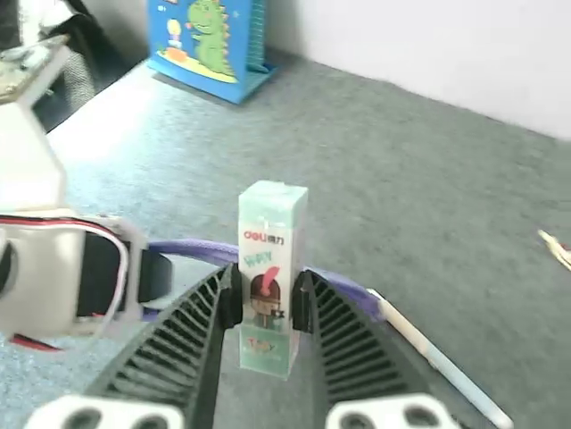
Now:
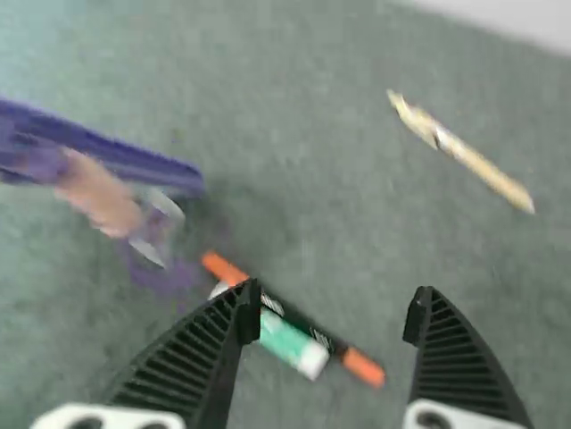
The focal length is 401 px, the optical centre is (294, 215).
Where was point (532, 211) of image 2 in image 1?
out of view
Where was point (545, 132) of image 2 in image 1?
out of view
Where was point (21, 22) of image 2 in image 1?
[238, 172]
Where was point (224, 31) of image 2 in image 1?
[388, 187]
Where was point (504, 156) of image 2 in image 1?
out of view
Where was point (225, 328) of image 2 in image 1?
on the gripper
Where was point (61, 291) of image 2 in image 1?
[255, 387]
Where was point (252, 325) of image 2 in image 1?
on the gripper
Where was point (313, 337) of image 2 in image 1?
out of view
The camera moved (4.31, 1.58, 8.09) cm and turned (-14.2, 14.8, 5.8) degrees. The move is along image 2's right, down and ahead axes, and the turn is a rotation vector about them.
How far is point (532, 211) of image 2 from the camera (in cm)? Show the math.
Same point in image 1: out of view, so can't triangulate
Depth ~ 29.5 cm
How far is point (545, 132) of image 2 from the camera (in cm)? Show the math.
Same point in image 1: out of view, so can't triangulate
Depth ~ 32.3 cm
